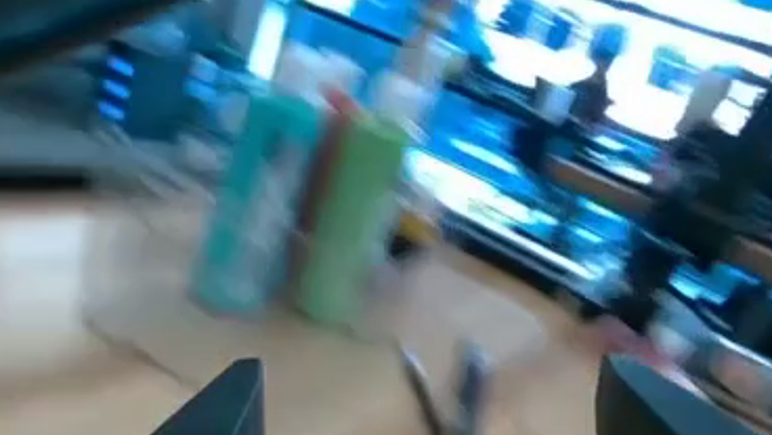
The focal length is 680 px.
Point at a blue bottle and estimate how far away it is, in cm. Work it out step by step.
Position in the image: (240, 259)
Endpoints: (227, 312), (305, 46)
Apparent span = √((305 - 227)² + (312 - 46)²) = 277 px
True span ≈ 17.7 cm
Distance = focal length · true span / apparent span = 680 · 17.7 / 277 = 43.5 cm
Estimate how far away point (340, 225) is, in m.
0.448
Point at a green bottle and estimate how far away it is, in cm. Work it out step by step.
Position in the image: (357, 211)
Endpoints: (320, 322), (399, 74)
Apparent span = √((399 - 320)² + (322 - 74)²) = 260 px
True span ≈ 18.1 cm
Distance = focal length · true span / apparent span = 680 · 18.1 / 260 = 47.3 cm
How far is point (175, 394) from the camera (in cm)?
34.3
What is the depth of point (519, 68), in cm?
419.1
